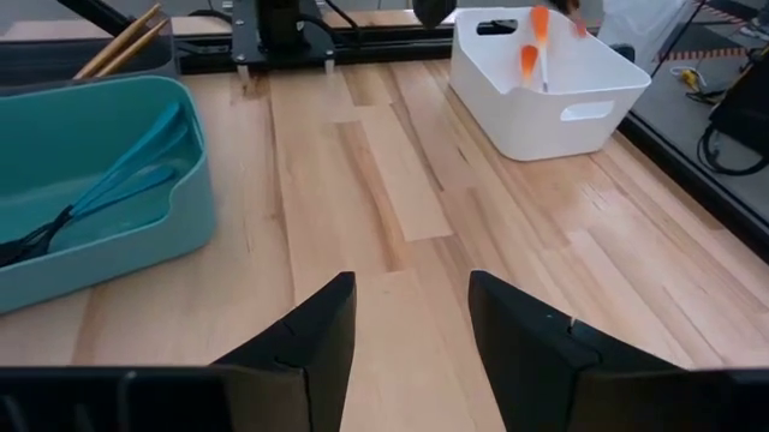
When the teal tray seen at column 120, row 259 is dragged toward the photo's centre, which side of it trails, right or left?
left
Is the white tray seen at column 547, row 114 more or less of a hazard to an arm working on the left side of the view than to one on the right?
less
